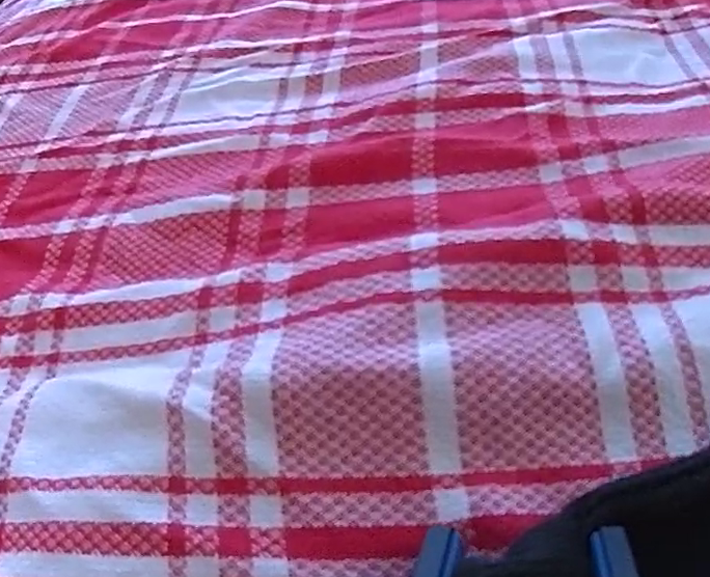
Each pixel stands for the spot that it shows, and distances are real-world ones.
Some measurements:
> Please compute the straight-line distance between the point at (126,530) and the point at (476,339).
8.7 cm
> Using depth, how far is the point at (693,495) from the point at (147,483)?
11.0 cm
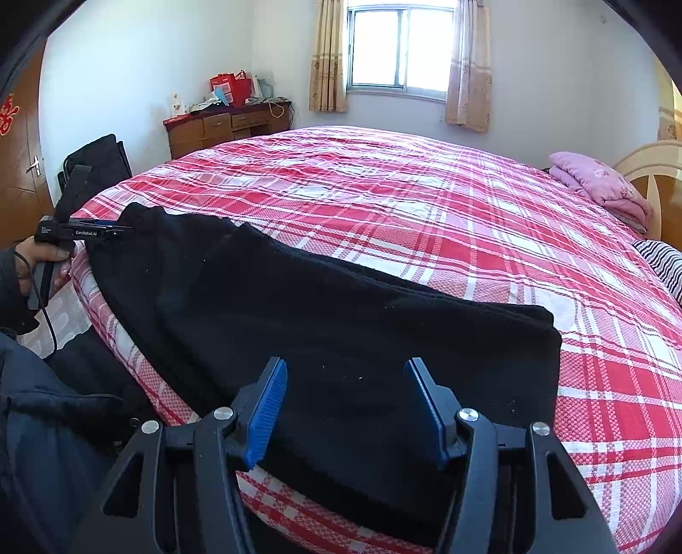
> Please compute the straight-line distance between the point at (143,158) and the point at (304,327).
247.6 cm
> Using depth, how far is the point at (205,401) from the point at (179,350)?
4.7 cm
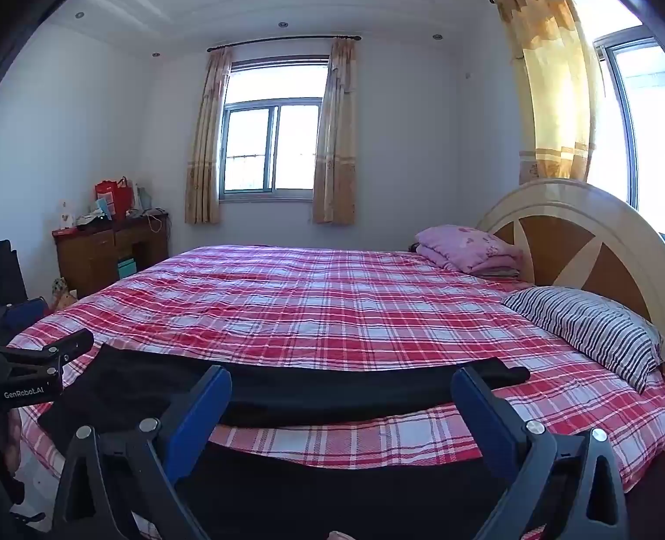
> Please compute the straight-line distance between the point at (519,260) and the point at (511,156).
69.5 cm
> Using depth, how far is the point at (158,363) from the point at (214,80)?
278.0 cm
